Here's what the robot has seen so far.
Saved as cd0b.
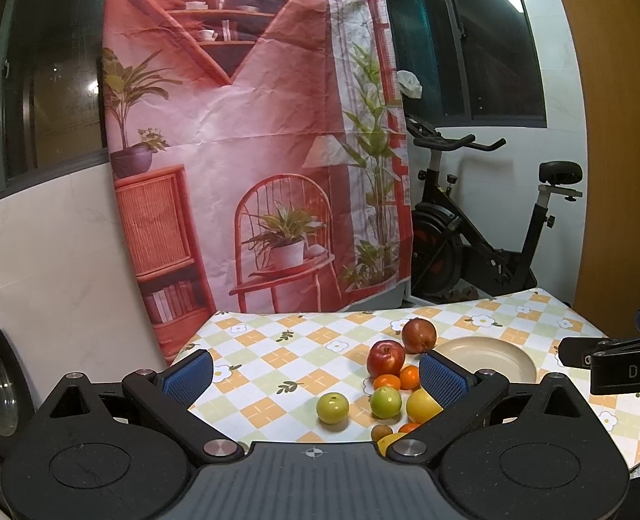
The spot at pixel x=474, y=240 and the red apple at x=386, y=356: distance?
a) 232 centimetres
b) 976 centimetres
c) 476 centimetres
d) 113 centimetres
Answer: d
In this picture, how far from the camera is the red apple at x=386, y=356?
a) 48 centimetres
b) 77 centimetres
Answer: a
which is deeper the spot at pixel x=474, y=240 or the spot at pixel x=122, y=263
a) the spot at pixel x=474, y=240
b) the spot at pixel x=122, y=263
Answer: a
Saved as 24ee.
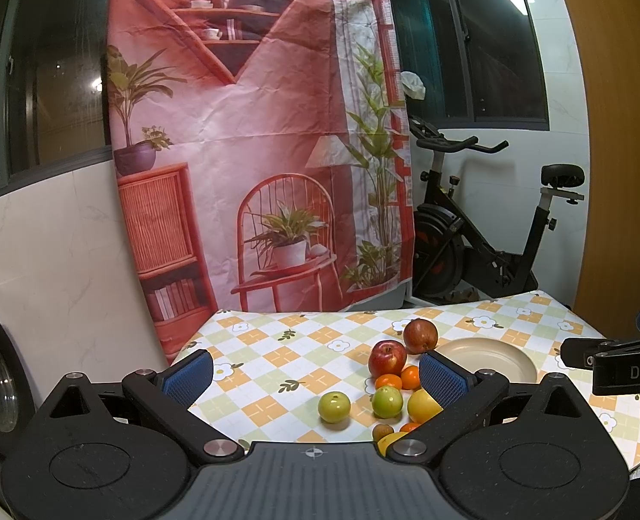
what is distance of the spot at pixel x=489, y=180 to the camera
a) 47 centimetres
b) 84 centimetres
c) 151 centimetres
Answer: c
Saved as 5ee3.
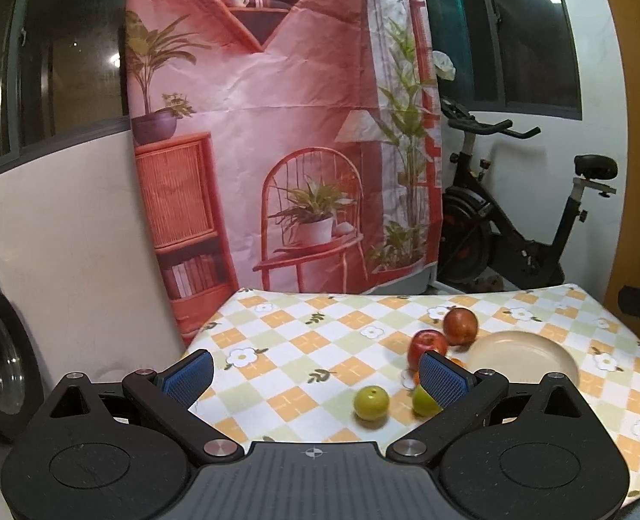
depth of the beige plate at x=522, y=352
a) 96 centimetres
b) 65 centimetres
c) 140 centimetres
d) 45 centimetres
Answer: d
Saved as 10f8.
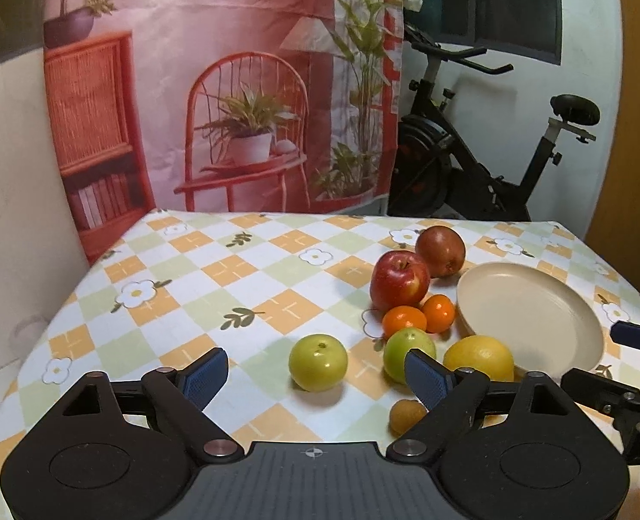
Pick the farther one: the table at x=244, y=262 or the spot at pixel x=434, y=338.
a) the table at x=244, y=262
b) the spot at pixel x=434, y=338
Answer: a
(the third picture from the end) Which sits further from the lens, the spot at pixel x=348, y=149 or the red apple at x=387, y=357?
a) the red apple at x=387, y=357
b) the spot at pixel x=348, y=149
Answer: b
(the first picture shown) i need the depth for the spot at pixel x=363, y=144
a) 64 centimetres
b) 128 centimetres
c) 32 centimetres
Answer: b
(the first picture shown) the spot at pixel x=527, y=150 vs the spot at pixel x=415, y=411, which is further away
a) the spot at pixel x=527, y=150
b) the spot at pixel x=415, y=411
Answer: a
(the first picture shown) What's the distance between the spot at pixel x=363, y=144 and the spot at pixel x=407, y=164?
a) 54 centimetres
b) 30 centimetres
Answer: b
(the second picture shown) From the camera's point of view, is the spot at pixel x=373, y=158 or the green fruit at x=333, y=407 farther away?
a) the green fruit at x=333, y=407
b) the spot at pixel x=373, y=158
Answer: b
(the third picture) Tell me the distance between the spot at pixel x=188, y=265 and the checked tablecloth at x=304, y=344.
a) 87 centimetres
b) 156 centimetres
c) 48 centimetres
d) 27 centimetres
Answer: c
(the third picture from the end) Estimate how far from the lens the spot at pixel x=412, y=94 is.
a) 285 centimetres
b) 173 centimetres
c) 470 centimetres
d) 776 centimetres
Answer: b
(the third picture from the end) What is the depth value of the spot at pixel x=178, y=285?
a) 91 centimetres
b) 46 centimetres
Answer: a
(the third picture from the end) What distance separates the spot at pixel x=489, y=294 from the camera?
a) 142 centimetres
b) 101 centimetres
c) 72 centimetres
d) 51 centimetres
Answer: a
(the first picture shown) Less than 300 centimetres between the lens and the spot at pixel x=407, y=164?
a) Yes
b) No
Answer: a
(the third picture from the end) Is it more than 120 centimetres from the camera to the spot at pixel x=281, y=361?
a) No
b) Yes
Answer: a
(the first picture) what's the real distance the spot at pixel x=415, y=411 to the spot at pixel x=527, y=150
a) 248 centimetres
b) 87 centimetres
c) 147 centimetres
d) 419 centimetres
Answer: c
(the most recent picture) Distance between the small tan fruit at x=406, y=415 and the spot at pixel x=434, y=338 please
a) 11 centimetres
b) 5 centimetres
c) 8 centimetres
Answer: a
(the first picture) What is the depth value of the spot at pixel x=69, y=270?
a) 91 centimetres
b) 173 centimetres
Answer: a
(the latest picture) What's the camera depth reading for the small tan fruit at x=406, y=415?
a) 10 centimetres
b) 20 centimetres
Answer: b
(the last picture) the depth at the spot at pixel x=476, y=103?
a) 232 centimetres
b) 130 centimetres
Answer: b
